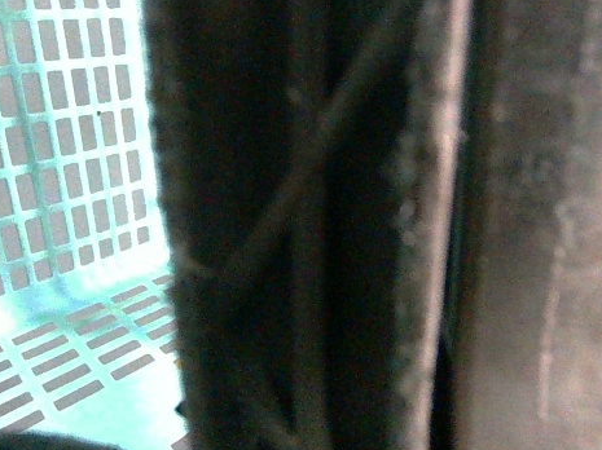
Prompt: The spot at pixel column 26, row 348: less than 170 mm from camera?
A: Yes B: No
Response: B

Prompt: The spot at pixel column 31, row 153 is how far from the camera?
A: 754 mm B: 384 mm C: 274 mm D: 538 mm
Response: C

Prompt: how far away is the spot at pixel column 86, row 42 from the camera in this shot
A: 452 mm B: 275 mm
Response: B

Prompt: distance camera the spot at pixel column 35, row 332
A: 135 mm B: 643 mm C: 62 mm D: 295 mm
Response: D

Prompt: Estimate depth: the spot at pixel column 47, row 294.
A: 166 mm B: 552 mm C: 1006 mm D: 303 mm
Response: D

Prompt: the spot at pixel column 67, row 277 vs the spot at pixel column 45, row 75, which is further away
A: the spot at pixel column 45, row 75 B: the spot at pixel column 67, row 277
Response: B

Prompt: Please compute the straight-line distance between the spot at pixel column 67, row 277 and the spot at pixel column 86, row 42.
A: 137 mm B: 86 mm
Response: A

